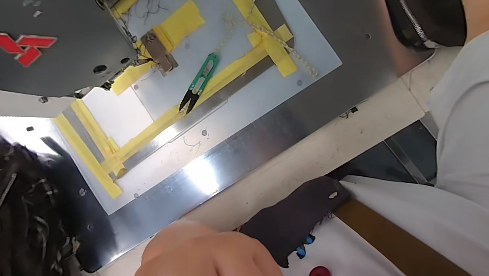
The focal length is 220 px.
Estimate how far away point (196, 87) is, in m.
0.35
